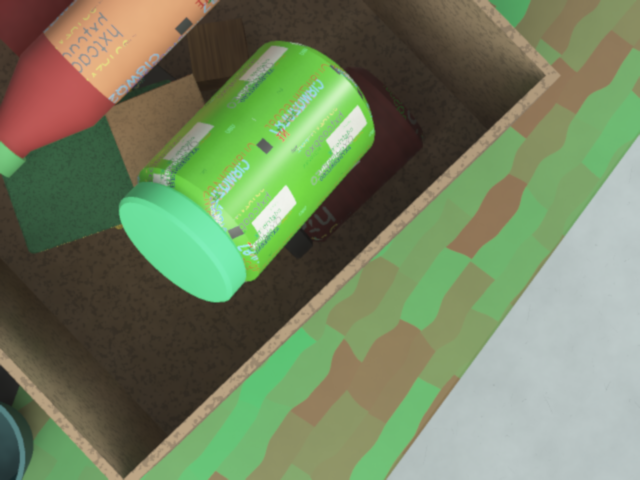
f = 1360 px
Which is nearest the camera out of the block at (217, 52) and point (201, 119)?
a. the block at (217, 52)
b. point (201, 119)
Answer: b. point (201, 119)
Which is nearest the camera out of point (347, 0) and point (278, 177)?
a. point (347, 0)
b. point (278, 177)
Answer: b. point (278, 177)
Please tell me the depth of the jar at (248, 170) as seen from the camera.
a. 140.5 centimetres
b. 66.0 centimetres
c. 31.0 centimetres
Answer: b. 66.0 centimetres
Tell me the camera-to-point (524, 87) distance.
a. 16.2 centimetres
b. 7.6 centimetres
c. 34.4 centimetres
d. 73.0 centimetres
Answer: d. 73.0 centimetres
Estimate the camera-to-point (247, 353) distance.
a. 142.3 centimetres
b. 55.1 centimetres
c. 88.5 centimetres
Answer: c. 88.5 centimetres
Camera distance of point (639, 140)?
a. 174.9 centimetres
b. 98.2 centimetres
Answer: a. 174.9 centimetres
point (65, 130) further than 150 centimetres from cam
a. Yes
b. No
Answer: b. No
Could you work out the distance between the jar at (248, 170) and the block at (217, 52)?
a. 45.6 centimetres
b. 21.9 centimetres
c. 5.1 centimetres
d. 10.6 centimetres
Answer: b. 21.9 centimetres
